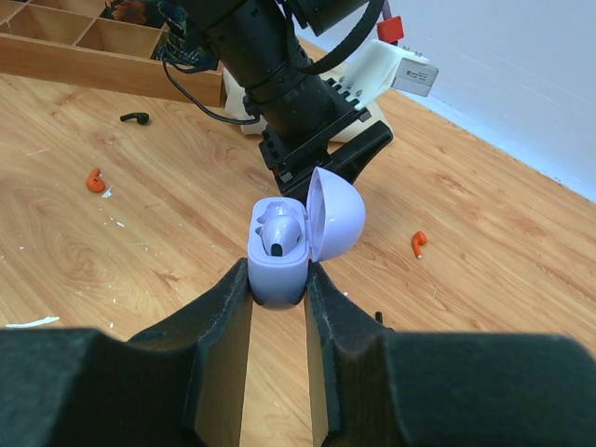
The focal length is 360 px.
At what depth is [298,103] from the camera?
277 millimetres

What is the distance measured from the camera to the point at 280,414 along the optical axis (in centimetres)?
26.6

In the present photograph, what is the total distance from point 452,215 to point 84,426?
467 mm

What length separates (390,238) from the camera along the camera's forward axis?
40.1 centimetres

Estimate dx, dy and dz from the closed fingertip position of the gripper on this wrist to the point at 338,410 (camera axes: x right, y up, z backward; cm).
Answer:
(1.4, -1.2, 8.9)

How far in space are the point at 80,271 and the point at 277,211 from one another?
24.8 centimetres

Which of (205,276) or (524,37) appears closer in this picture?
(205,276)

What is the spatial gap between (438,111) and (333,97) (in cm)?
38.6

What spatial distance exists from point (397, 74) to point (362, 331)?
260 mm

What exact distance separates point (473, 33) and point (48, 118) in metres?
0.587

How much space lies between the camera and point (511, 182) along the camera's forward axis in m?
0.521

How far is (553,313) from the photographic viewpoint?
382 mm

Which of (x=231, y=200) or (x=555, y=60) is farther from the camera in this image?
(x=555, y=60)

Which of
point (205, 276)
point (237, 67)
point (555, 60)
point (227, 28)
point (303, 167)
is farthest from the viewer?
point (555, 60)

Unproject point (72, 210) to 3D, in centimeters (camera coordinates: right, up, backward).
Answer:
(-21.0, 1.0, -33.8)

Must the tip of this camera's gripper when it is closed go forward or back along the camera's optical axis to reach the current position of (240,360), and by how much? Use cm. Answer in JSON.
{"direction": "back", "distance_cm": 4.1}

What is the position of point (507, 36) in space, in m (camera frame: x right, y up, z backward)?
(0.305, 0.266, -0.516)

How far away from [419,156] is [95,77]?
0.440 m

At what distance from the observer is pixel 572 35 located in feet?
1.559

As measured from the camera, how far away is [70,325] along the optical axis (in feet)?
0.898

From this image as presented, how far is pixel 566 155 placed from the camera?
0.550m

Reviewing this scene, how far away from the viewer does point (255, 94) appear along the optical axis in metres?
0.274

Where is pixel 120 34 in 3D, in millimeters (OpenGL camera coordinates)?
(-239, 255, -491)

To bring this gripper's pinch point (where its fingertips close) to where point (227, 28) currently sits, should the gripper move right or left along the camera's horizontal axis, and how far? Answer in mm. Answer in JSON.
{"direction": "left", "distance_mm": 37}

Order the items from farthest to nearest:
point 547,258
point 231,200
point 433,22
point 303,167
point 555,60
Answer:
point 433,22 → point 555,60 → point 547,258 → point 231,200 → point 303,167

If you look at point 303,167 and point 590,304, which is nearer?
point 303,167

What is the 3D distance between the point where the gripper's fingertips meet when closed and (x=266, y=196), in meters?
0.260
